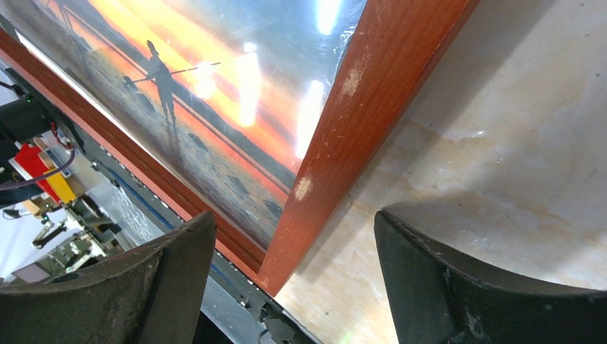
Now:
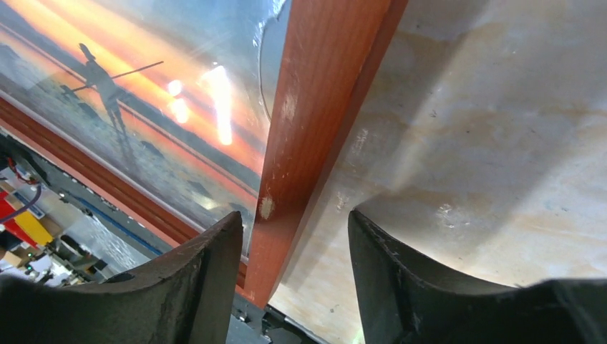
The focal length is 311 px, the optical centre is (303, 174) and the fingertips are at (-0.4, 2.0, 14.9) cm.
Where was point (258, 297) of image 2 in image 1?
[272, 284]
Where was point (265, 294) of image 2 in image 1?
[279, 282]
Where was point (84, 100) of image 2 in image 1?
[143, 91]
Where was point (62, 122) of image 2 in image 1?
[117, 108]
